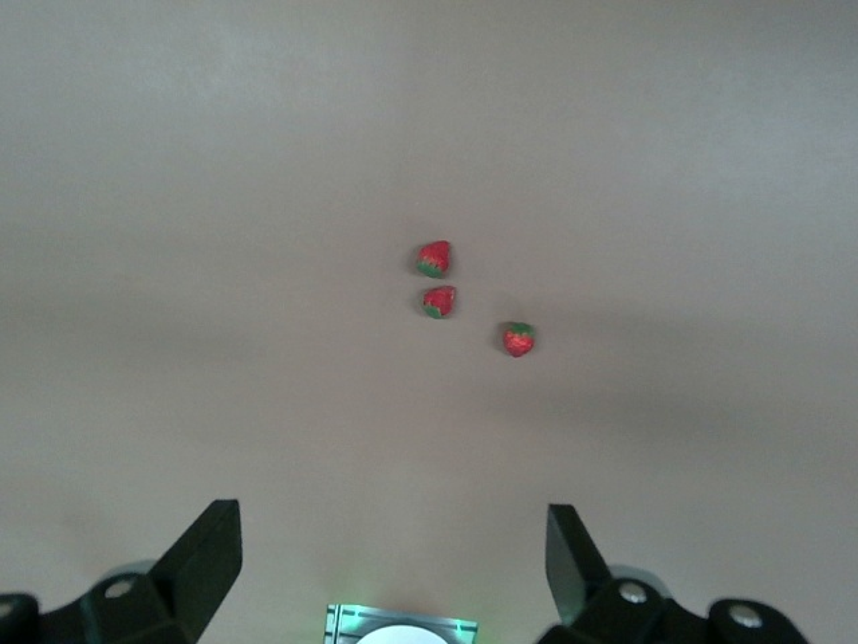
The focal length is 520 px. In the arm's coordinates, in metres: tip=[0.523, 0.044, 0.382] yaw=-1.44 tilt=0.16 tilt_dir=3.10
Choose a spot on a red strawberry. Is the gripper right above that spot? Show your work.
Red strawberry: pixel (433, 258)
Where the gripper would land: (427, 280)
Offset right in the image ≈ 0.006 m
Offset up in the image ≈ 0.026 m
Image right, in the arm's axes = (cos(yaw), sin(yaw)) = (cos(-1.44), sin(-1.44)) = (0.130, -0.991)
Image up, in the arm's axes = (-sin(yaw), cos(yaw)) = (0.991, 0.130)
Move = offset right · image right + offset up · image up = 0.006 · (0.130, -0.991) + 0.026 · (0.991, 0.130) = (0.027, -0.003) m
Goal = tip + move = (0.523, 0.044) + (0.027, -0.003) = (0.550, 0.041) m
Distance to move = √(0.027² + (-0.003)²) = 0.027 m
Lined up (within 0.02 m)? 0.027 ≥ 0.02, so no
